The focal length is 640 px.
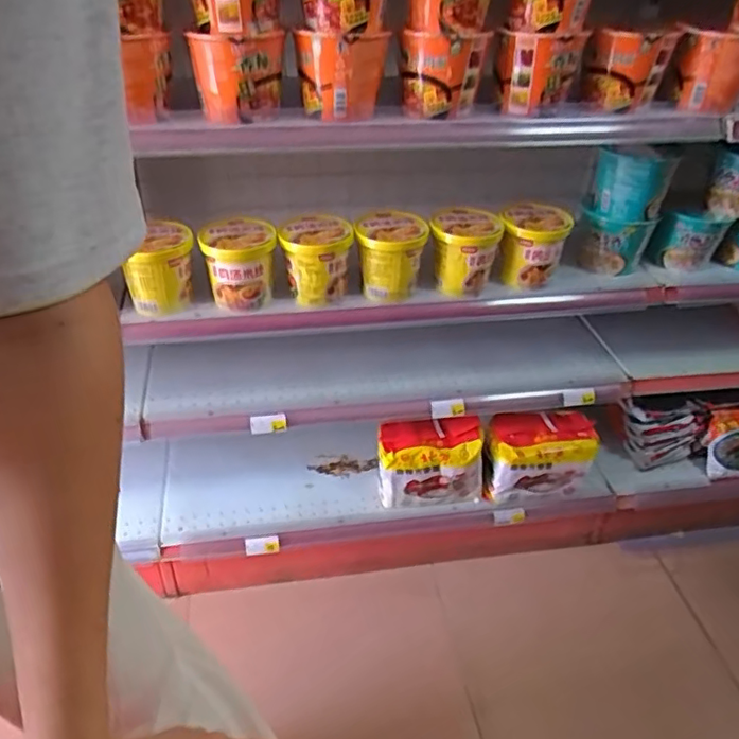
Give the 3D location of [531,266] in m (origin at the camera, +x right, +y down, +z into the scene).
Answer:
(0.256, -0.162, 1.008)

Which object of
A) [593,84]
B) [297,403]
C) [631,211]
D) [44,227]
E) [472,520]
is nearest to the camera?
[44,227]

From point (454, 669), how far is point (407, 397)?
0.495 meters

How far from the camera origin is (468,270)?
3.251 ft

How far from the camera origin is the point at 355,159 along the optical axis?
115.4cm

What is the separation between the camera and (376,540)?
125.9 cm

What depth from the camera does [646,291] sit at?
103.5 centimetres

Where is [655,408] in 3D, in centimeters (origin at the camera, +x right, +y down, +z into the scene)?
(60.4, 8.3, 134.8)

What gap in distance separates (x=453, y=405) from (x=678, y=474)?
52.9 centimetres

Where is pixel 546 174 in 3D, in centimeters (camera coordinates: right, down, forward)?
(35.6, -39.2, 128.6)

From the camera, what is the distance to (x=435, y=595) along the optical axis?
1238mm

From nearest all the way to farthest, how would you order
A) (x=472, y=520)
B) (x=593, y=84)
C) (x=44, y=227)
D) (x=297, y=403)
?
(x=44, y=227), (x=593, y=84), (x=297, y=403), (x=472, y=520)

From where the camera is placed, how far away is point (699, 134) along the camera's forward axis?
0.930 meters

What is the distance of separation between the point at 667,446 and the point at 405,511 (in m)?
0.563

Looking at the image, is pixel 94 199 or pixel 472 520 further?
pixel 472 520

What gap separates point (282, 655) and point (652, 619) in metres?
0.741

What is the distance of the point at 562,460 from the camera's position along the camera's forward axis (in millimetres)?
1176

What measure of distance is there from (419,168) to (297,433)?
579 mm

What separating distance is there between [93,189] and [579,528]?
1198mm

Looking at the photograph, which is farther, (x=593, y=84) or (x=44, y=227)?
(x=593, y=84)

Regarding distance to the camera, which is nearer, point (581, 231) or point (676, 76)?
point (676, 76)

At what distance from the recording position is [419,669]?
1.127 meters

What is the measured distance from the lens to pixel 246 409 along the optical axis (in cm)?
108.9
